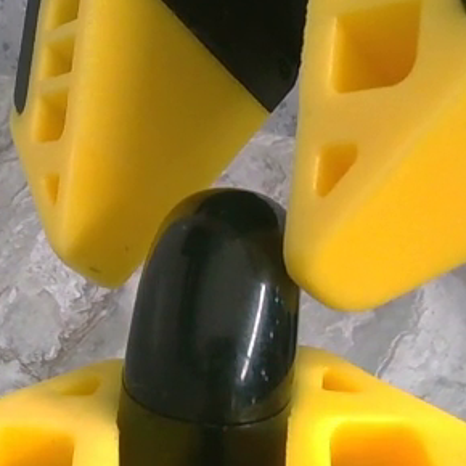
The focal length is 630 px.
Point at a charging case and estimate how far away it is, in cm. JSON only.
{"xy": [209, 359], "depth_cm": 6.7}
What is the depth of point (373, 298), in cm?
7.8
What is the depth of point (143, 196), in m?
0.12
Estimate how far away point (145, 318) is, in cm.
7.2
